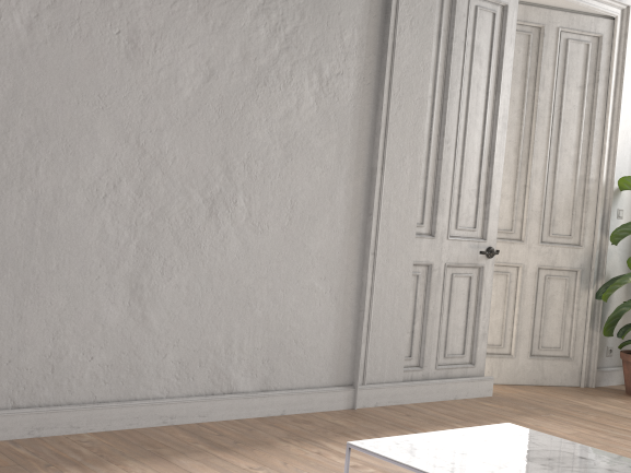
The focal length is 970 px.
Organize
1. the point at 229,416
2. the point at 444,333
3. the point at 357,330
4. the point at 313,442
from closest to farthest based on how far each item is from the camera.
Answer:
the point at 313,442 < the point at 229,416 < the point at 357,330 < the point at 444,333

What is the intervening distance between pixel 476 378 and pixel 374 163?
1.72 m

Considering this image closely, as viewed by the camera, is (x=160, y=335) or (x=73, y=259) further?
(x=160, y=335)

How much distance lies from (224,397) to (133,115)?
1.58 m

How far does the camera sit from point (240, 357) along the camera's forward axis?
5.36 metres

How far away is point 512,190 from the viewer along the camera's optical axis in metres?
7.06

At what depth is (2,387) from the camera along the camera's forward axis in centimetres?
459

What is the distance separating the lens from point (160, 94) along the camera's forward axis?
495 cm

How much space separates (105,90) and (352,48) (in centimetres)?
157

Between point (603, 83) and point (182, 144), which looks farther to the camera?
point (603, 83)

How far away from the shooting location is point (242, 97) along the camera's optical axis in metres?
5.24

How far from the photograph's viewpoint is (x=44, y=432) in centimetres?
470

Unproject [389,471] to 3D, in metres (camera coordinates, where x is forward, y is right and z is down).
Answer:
(4.50, 0.35, 1.09)

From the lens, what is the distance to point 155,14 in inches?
193

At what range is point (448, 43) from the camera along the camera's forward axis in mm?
6173

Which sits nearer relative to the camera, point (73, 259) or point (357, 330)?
point (73, 259)

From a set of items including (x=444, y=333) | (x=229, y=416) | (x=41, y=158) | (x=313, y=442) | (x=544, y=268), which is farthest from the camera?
(x=544, y=268)

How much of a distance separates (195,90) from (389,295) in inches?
71.3

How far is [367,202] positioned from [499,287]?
1722 millimetres

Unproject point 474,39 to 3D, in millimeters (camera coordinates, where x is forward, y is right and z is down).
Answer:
(6308, 1042, -1294)

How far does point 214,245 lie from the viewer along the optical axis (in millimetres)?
5211

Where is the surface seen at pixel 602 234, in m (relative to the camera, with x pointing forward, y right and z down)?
(7.24, 2.18, -0.02)

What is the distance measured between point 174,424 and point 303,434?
2.20ft
